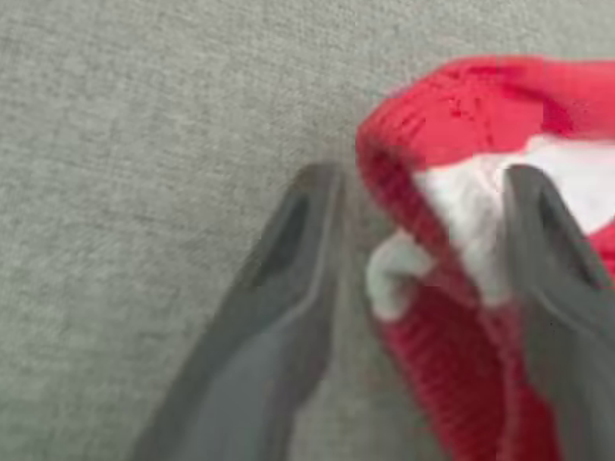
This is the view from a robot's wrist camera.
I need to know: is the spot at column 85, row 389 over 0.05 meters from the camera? yes
